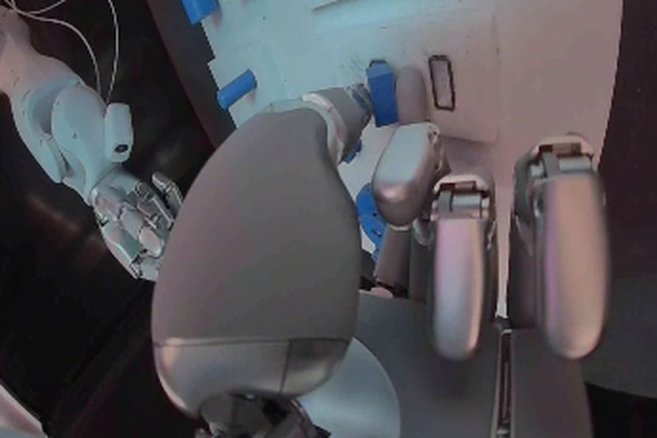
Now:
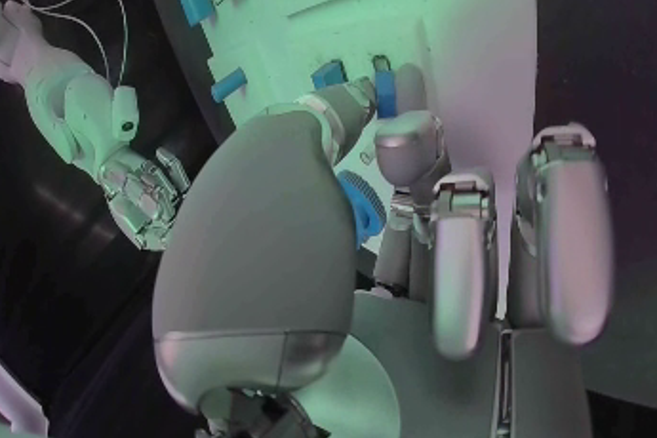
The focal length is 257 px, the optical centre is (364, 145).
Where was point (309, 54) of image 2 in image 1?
[341, 53]
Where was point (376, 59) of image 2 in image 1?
[433, 60]
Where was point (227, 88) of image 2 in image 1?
[233, 94]
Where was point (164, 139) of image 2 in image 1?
[156, 148]
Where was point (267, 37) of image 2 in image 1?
[284, 34]
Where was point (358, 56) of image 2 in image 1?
[410, 55]
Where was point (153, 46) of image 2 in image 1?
[146, 52]
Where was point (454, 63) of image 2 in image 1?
[525, 67]
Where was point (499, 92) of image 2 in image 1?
[572, 99]
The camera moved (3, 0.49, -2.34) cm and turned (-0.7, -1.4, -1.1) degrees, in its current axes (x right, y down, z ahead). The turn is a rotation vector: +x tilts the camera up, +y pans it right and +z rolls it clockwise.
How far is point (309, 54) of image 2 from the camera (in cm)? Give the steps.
Same point in image 1: (341, 53)
Lens distortion: too large to triangulate
Estimated depth ~ 17.8 cm
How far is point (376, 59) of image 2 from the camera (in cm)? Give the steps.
Same point in image 1: (433, 60)
Lens distortion: too large to triangulate
Estimated depth ~ 14.0 cm
